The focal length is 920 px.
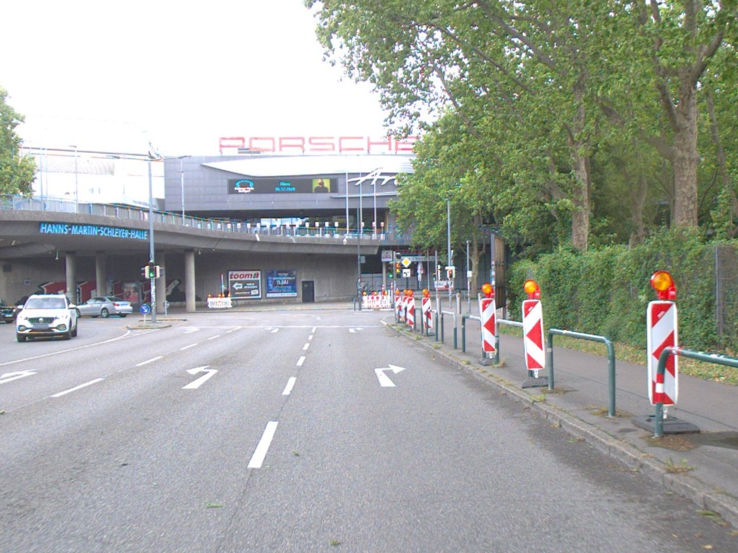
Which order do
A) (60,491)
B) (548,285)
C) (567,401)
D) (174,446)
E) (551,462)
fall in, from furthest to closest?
(548,285)
(567,401)
(174,446)
(551,462)
(60,491)

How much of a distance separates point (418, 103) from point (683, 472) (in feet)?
114

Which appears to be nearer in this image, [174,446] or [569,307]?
[174,446]

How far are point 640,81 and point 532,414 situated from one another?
9.26 meters

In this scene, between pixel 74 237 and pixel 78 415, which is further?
pixel 74 237

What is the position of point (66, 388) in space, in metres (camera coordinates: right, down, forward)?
(-5.11, 1.80, 15.87)

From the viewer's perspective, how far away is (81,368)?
20341mm

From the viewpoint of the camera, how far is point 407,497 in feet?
23.1

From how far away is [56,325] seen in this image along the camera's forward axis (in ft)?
115

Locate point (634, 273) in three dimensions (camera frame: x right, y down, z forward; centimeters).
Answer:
(610, -7, 2099)

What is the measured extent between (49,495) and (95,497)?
357 millimetres

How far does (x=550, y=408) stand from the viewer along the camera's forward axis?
11.4 metres

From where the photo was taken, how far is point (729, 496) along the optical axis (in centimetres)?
630

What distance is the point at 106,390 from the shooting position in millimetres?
15311

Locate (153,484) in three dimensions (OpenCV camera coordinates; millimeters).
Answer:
(-1738, 1600, 7519)

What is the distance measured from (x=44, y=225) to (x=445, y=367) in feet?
151

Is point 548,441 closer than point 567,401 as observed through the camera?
Yes

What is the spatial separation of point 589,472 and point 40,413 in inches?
303

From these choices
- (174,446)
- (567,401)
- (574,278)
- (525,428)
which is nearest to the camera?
(174,446)

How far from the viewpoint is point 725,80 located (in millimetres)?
14562

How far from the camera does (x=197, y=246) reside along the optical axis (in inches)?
3141

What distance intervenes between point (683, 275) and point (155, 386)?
10.6m

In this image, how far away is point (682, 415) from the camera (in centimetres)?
992
